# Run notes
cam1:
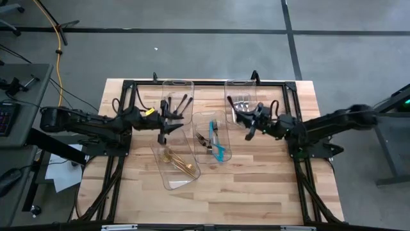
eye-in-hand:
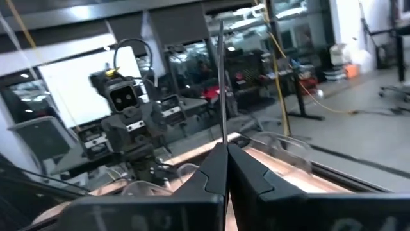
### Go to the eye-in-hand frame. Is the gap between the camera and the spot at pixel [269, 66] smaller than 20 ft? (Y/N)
Y

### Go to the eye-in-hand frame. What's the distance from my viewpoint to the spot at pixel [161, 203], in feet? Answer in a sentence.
The depth of the spot at pixel [161, 203] is 0.1 ft.

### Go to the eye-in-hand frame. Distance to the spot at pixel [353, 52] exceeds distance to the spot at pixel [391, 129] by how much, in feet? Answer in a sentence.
Measured from the camera, the spot at pixel [353, 52] sits behind the spot at pixel [391, 129] by 8.1 ft.

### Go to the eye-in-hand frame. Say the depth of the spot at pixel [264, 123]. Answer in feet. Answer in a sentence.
The camera is separated from the spot at pixel [264, 123] by 11.4 ft.

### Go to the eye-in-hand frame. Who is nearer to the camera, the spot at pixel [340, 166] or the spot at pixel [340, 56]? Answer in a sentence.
Between the spot at pixel [340, 166] and the spot at pixel [340, 56], the one closer to the camera is the spot at pixel [340, 166].

